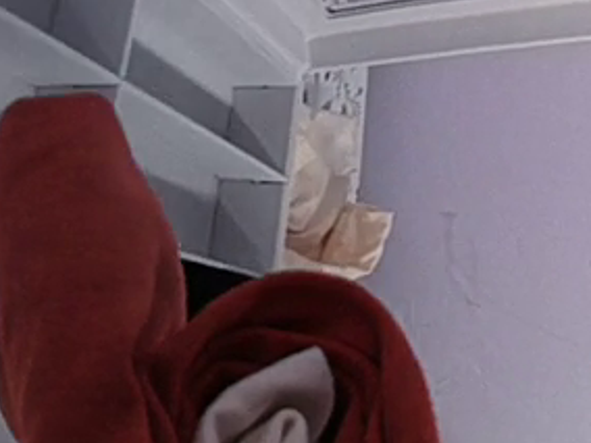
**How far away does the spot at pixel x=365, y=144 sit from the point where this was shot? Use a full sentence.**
The scene depth at the spot at pixel x=365, y=144 is 0.746 meters.

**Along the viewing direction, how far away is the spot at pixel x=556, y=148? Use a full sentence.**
Relative to the camera, the spot at pixel x=556, y=148 sits at a depth of 0.667 meters.

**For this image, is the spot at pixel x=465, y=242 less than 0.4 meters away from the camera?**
no

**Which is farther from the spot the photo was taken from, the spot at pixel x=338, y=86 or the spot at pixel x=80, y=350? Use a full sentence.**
Between the spot at pixel x=338, y=86 and the spot at pixel x=80, y=350, the one lying at greater depth is the spot at pixel x=338, y=86.

